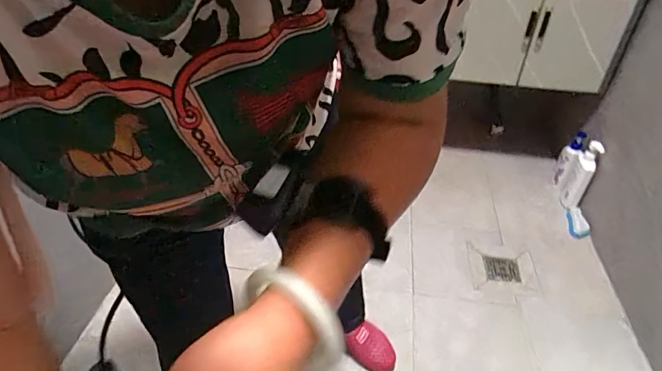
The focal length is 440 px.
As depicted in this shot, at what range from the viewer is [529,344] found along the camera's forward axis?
122.4 cm

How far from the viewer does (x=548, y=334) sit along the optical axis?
4.093 ft

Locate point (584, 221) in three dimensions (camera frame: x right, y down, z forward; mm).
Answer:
(897, 128, 1554)

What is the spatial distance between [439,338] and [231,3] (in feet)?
3.931

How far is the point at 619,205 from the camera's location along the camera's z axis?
134.9cm

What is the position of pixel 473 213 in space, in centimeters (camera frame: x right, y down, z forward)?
(52.9, 10.5, 162.8)

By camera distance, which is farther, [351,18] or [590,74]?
[590,74]

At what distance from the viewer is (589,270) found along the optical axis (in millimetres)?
1426

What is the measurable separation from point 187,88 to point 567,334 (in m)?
1.345

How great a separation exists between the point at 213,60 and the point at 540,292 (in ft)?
4.540

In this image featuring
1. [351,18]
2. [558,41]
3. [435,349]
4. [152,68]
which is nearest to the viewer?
[152,68]

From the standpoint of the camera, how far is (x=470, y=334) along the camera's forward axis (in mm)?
1247

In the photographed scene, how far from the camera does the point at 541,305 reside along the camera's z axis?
132.0 cm

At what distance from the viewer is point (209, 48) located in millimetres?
234

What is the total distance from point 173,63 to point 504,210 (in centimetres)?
156.4

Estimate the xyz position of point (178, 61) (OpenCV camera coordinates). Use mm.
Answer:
(-81, -65, 232)

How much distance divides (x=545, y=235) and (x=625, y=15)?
28.48 inches

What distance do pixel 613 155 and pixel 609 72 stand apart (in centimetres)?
26.4

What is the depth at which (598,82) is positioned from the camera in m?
1.439

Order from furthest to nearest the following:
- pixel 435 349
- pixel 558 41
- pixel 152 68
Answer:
1. pixel 558 41
2. pixel 435 349
3. pixel 152 68

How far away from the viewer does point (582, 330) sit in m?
1.256
